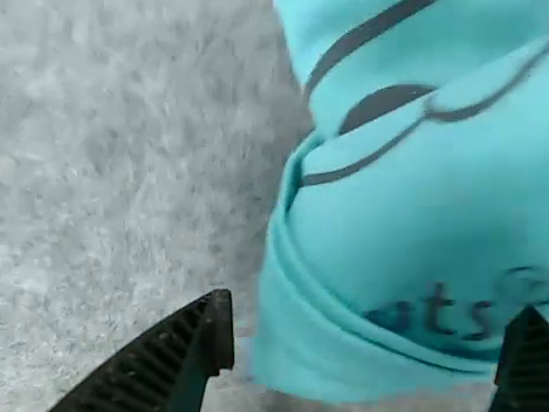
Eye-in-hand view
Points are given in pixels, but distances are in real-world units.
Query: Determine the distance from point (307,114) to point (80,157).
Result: approx 6.8 cm
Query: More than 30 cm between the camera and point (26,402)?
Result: nope
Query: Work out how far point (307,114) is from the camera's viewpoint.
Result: The camera is 16.2 cm from point (307,114).
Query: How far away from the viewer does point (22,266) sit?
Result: Somewhere near 15.0 cm.
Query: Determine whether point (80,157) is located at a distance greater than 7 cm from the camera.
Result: yep
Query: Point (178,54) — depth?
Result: Around 15.5 cm.
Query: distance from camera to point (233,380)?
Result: It's about 16.3 cm away.
